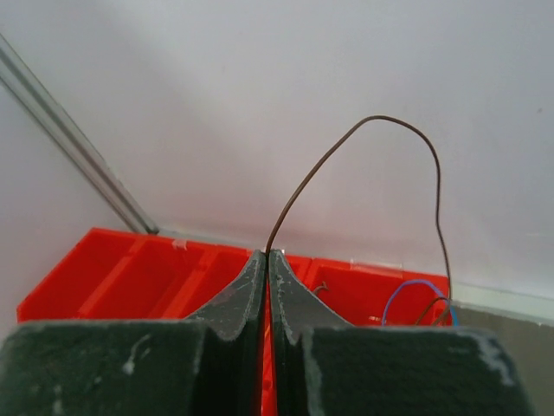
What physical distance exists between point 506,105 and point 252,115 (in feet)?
0.674

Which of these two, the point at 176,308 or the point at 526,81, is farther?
the point at 176,308

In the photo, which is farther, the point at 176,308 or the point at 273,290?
the point at 176,308

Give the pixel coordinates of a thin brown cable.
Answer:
[341, 142]

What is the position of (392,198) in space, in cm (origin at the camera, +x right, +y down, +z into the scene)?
(11.0, -1.1, 32.3)

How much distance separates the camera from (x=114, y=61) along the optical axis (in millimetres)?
356

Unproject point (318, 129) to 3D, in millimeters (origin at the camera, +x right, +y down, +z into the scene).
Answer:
(37, -73, 304)

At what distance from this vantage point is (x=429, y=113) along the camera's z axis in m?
0.249

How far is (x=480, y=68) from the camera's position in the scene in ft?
0.698

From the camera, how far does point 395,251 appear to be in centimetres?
37.0

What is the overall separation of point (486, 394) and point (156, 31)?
35.2 cm

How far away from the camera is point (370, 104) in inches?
10.42

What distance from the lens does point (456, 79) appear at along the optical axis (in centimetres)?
22.4

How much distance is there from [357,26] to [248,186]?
0.222m

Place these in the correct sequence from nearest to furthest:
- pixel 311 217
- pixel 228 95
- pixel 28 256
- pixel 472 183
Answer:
pixel 472 183, pixel 228 95, pixel 311 217, pixel 28 256

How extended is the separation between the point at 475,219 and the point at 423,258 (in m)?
0.078

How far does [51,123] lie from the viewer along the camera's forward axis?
0.466 meters

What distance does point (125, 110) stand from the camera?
0.409m

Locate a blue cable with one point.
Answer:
(418, 282)

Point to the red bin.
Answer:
[113, 269]
